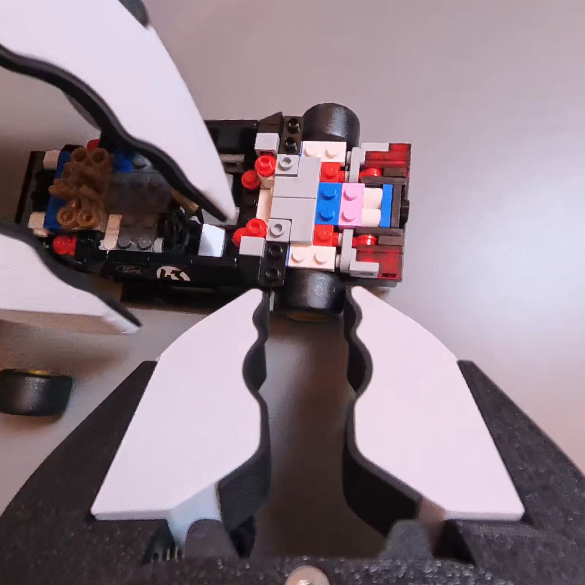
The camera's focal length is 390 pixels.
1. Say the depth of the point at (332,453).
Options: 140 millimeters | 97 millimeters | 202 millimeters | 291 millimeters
140 millimeters
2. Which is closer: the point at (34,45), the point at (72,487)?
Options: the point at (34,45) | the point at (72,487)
the point at (72,487)
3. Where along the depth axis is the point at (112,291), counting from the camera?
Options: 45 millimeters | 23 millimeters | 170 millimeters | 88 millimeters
170 millimeters
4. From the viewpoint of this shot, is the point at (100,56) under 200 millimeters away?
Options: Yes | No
Yes
